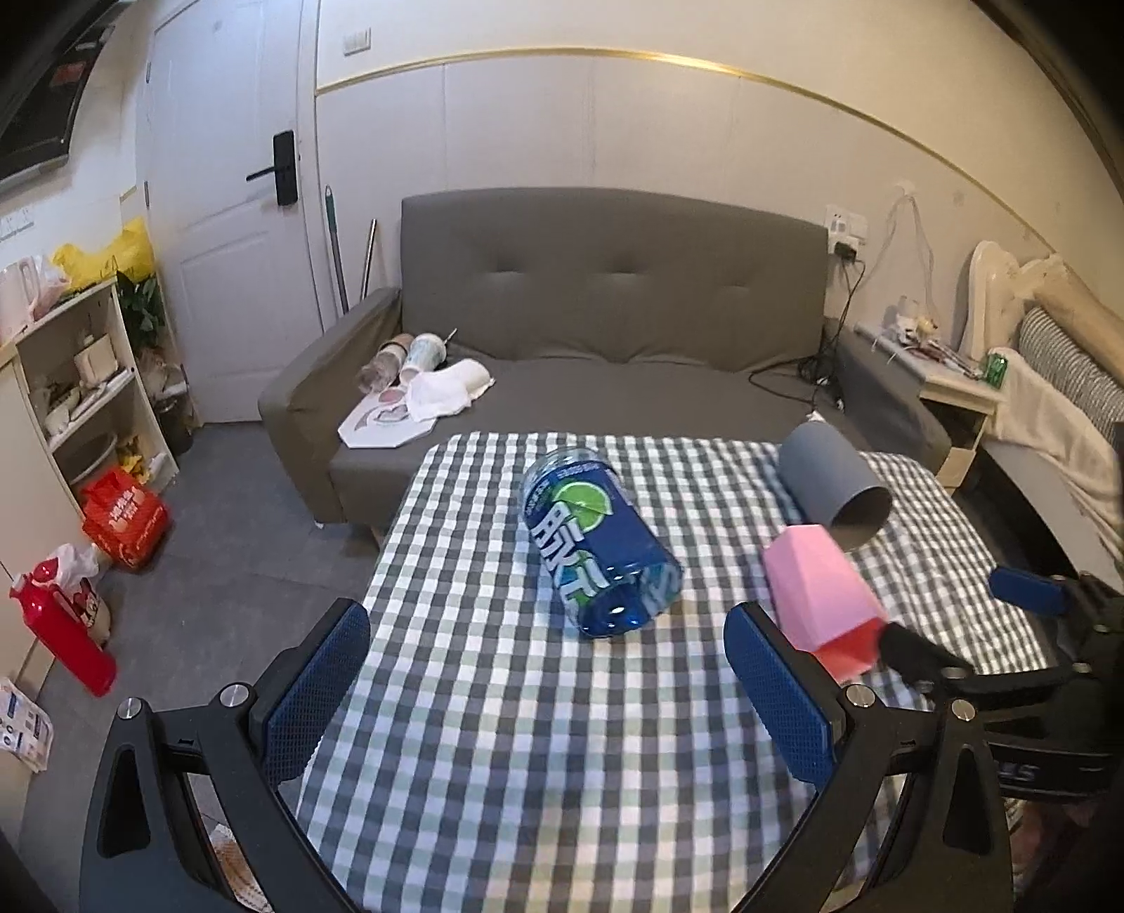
Would the centre of the photo get closer to the pink cup near [822, 598] if the pink cup near [822, 598] were nudged slightly leftward?
=> Yes.
In the camera image, the pink cup near [822, 598] is absent from which side of the blue printed cup near [598, 545]: right or left?
=> Left.
